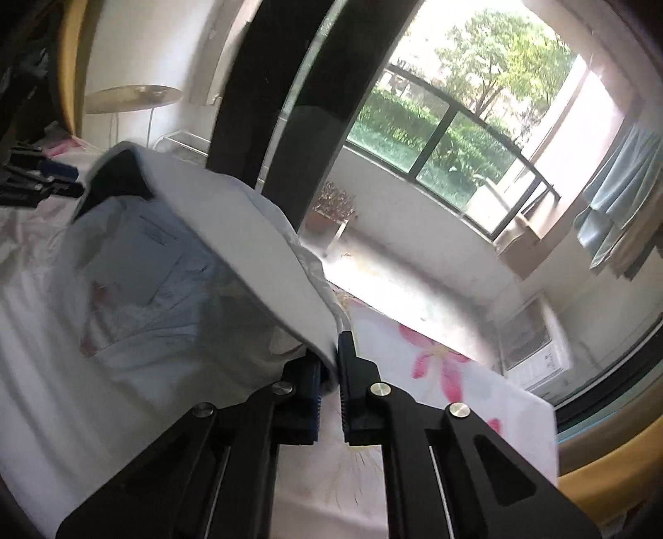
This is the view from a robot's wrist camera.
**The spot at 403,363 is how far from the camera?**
21 centimetres

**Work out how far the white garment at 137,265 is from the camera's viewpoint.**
16 centimetres

